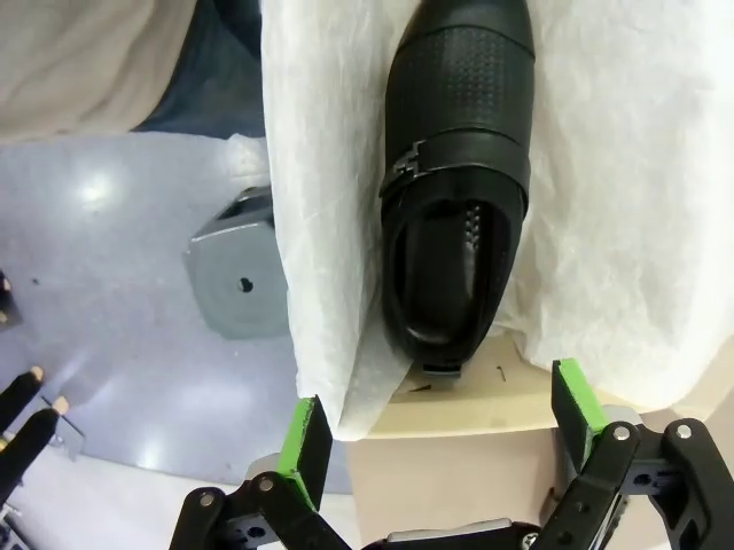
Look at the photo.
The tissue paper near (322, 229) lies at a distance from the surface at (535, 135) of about 0.180 m.
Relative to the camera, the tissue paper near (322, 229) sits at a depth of 0.190 m.
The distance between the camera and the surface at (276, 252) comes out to 0.852 m.
